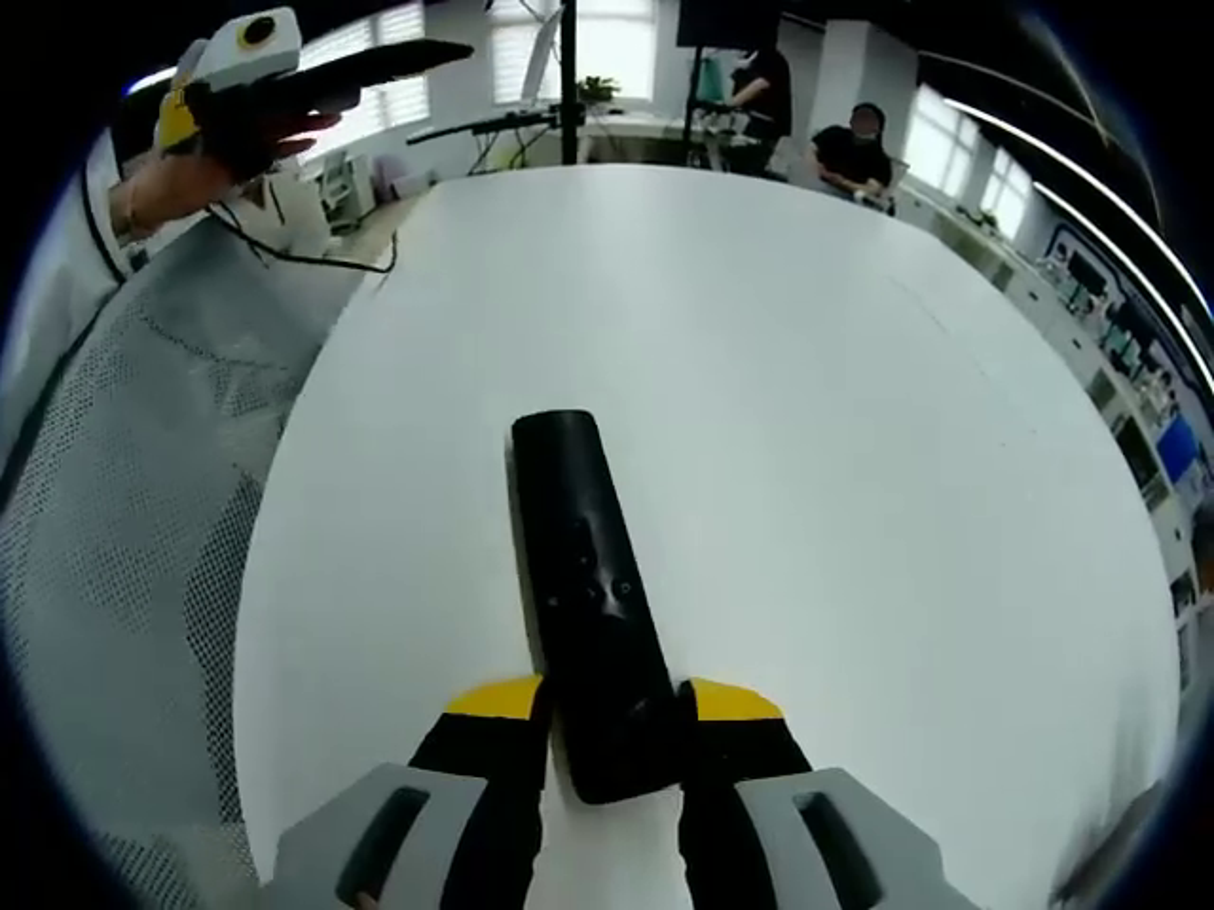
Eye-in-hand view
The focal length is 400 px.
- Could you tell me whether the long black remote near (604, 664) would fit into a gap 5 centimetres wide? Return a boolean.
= true
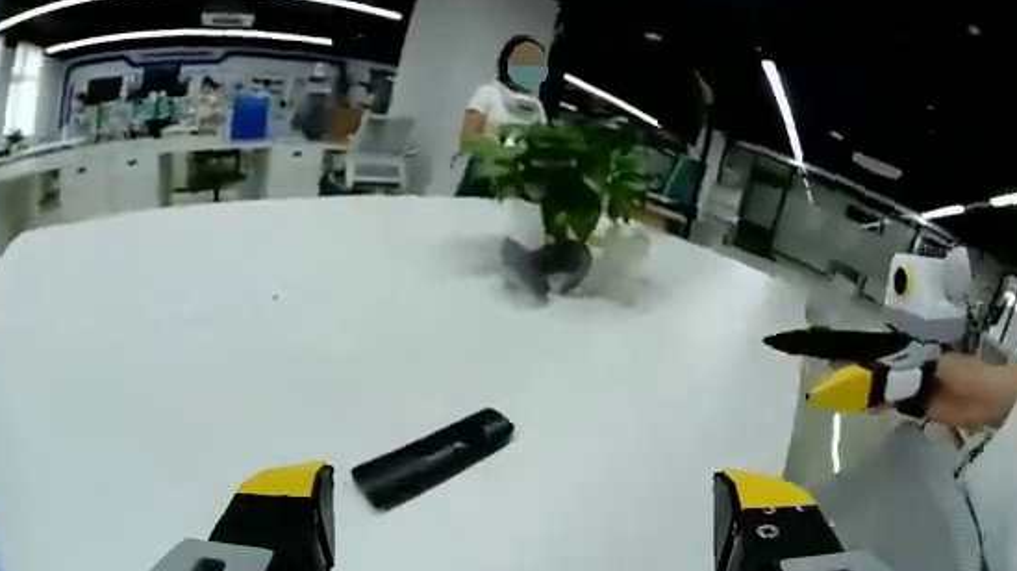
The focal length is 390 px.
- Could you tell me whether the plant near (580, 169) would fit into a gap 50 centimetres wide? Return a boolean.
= true
